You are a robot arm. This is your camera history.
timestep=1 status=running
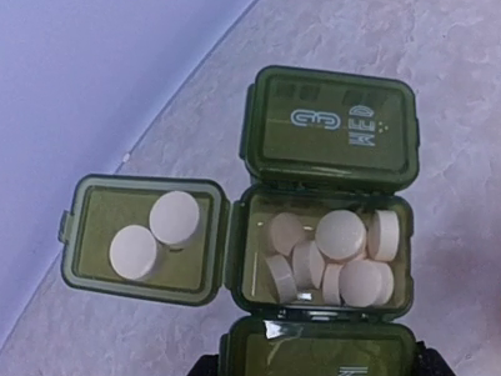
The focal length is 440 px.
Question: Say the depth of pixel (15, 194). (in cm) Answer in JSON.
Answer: {"value_cm": 45.4}

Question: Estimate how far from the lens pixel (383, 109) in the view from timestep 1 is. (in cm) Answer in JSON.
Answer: {"value_cm": 10.1}

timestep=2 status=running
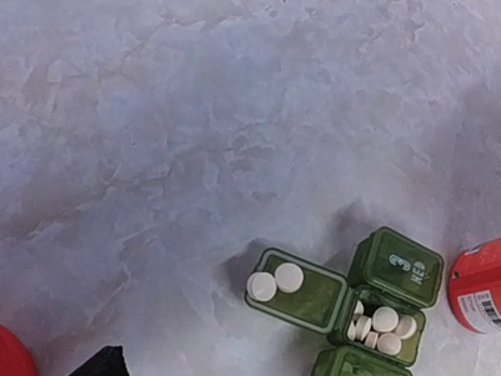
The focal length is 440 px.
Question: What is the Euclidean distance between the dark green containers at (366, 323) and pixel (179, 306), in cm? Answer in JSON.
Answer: {"value_cm": 8.3}

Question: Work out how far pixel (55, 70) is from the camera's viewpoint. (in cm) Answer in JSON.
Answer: {"value_cm": 19.6}

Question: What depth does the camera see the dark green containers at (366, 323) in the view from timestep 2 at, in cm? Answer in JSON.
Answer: {"value_cm": 19.0}

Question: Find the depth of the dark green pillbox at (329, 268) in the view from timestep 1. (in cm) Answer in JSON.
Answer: {"value_cm": 9.5}

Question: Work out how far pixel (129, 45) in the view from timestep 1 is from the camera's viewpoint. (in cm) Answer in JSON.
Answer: {"value_cm": 46.5}

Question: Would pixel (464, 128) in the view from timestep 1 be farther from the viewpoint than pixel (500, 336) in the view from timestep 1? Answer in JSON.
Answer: {"value": true}

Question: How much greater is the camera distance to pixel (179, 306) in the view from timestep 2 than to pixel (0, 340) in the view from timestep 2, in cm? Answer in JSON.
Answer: {"value_cm": 4.3}

